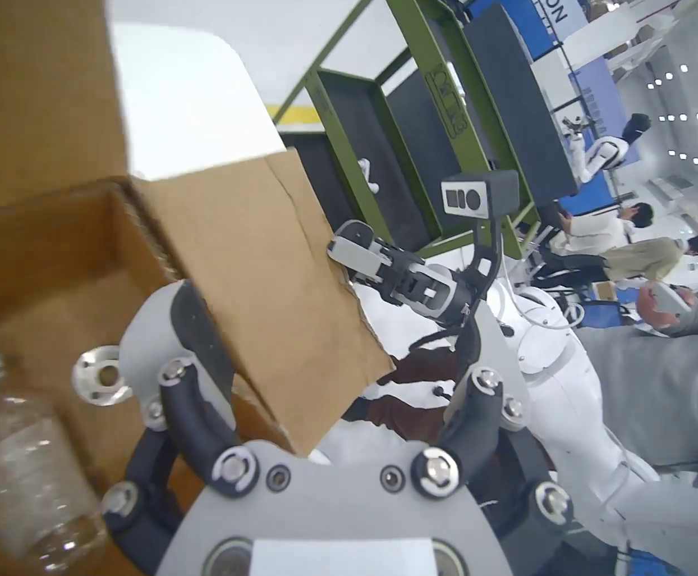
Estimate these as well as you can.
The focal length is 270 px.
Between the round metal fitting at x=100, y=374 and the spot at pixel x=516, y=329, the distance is 0.417 m.
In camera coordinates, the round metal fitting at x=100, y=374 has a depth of 0.235 m.
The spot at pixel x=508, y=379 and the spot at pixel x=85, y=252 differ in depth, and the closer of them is the spot at pixel x=508, y=379.
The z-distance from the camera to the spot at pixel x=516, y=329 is 0.281 m.
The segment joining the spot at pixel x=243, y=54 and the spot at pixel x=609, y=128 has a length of 5.771 m.
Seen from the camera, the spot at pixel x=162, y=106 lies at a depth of 0.325 m.
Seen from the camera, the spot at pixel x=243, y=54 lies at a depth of 1.192 m.
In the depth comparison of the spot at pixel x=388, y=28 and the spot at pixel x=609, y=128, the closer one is the spot at pixel x=388, y=28.
